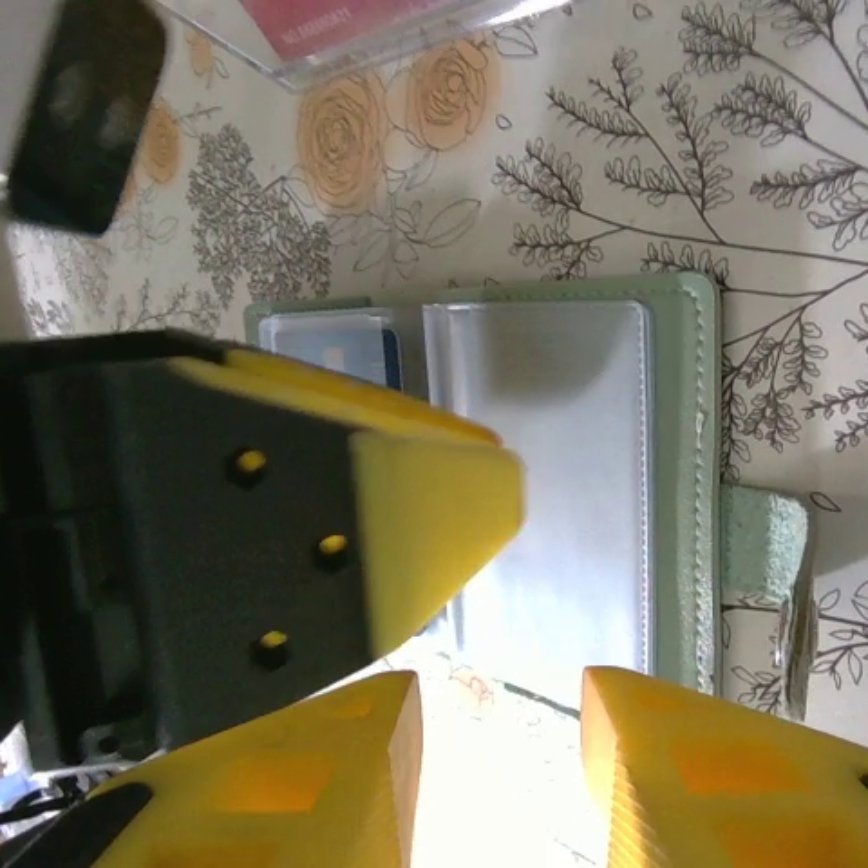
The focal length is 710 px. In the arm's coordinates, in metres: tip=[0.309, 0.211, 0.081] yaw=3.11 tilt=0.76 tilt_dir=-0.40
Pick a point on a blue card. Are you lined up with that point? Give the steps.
Blue card: at (371, 351)
Spot straight below the gripper: (719, 559)
Gap right in the picture ≈ -0.091 m
Gap up in the picture ≈ 0.040 m
Picture right, in the arm's axes = (cos(yaw), sin(yaw)) = (cos(3.11), sin(3.11)) = (-1.000, 0.032)
Picture up, in the arm's axes = (-sin(yaw), cos(yaw)) = (-0.032, -1.000)
Move = gap right × picture right + gap up × picture up = -0.091 × (-1.000, 0.032) + 0.040 × (-0.032, -1.000) = (0.090, -0.043) m
Target = tip + move = (0.309, 0.211) + (0.090, -0.043) = (0.399, 0.168) m
Length of the move = √(0.090² + (-0.043)²) = 0.100 m
Lined up (within 0.02 m)? 0.100 ≥ 0.02, so no
